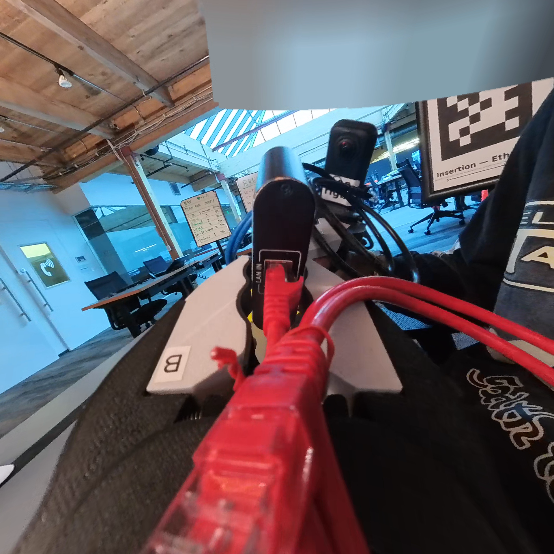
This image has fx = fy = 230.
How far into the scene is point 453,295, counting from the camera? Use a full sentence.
The z-distance from the camera to point 453,295 is 0.32 m.
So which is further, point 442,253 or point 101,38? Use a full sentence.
Between point 442,253 and point 101,38, the object deeper in the scene is point 101,38.
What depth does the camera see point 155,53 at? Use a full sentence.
From the viewpoint of this photo, point 155,53 is 3.12 m away.
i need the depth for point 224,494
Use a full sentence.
Point 224,494 sits 0.04 m from the camera.
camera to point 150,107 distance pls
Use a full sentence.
Point 150,107 sits 3.96 m from the camera.
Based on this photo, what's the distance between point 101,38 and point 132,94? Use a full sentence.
From point 101,38 to point 132,94 it is 1.09 m.
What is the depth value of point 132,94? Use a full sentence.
Point 132,94 has a depth from the camera of 3.68 m.
